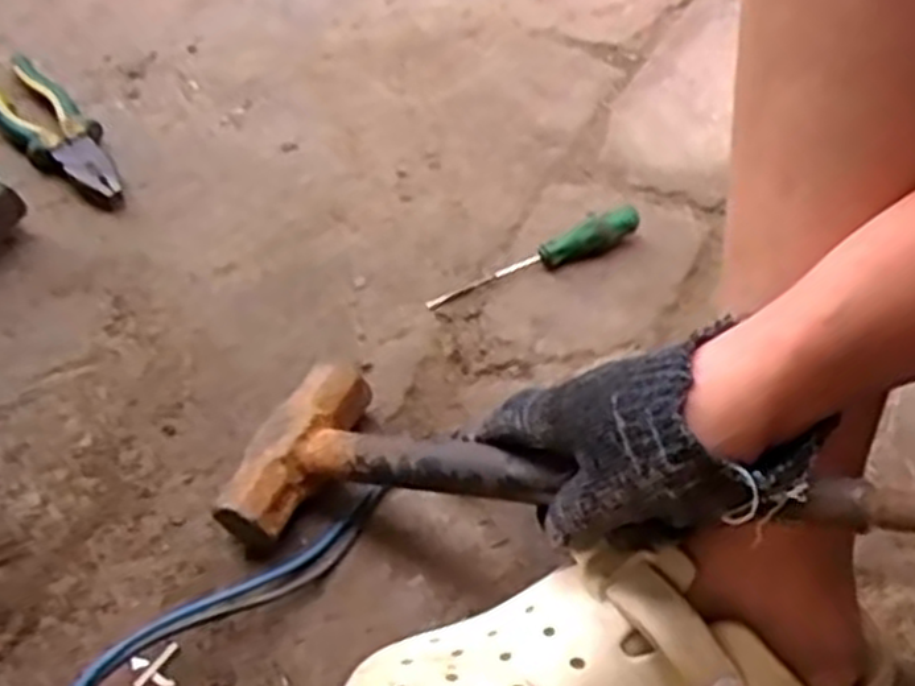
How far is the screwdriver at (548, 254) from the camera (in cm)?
64.4
